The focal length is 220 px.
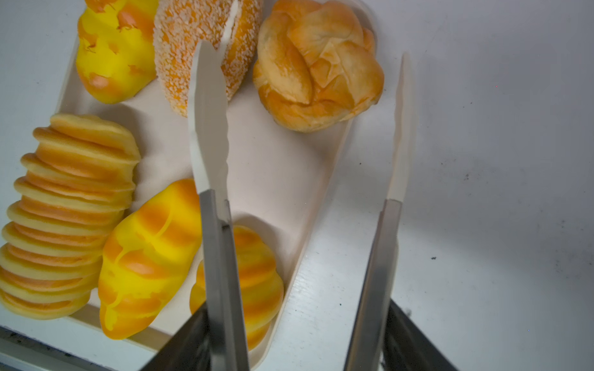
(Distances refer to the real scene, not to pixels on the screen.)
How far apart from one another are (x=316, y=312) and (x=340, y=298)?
25mm

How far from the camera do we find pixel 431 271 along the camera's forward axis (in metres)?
0.196

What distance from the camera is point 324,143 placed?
0.186 metres

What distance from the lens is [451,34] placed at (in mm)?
184

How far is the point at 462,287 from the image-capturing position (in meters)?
0.198

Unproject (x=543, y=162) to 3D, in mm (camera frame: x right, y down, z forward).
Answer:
(216, -19, 192)

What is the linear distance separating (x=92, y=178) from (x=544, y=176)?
367 mm

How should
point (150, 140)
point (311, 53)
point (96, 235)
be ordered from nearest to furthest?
point (311, 53) → point (96, 235) → point (150, 140)

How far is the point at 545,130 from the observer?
0.190 meters

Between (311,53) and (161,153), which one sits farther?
(161,153)

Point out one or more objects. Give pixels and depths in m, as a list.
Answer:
- speckled bun (178, 41): 0.133 m
- knot roll (318, 62): 0.141 m

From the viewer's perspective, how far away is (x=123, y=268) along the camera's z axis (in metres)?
0.149

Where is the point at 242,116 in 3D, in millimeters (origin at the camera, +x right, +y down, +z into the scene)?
(-46, -54, 183)

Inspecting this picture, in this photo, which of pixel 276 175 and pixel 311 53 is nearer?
pixel 311 53

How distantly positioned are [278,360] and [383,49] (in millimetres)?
272

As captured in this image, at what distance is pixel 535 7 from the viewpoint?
184mm

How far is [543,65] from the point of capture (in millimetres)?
187

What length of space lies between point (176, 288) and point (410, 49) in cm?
26.7
